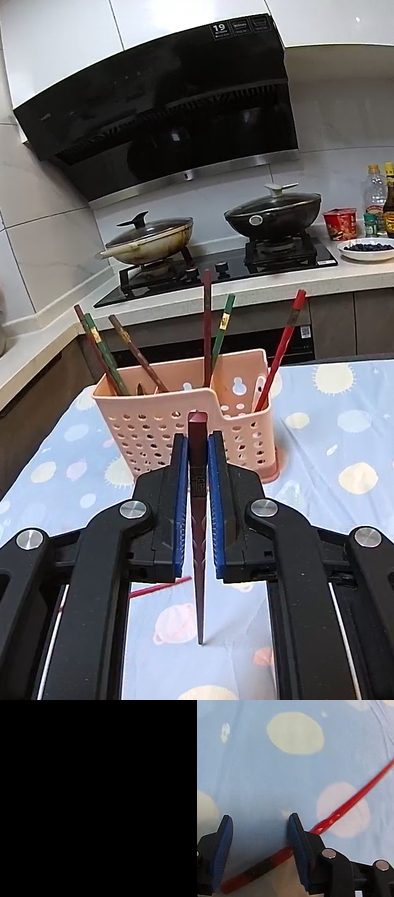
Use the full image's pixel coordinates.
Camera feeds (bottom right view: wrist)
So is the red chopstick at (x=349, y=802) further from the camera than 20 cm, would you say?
No.
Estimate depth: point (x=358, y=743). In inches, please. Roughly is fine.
About 7 in.
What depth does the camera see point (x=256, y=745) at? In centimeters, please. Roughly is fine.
About 15 cm.
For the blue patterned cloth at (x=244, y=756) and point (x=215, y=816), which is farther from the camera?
The blue patterned cloth at (x=244, y=756).
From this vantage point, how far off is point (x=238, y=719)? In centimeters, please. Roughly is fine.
About 15 cm.
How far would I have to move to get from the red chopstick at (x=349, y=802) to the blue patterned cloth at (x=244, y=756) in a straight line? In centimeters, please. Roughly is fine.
About 9 cm.
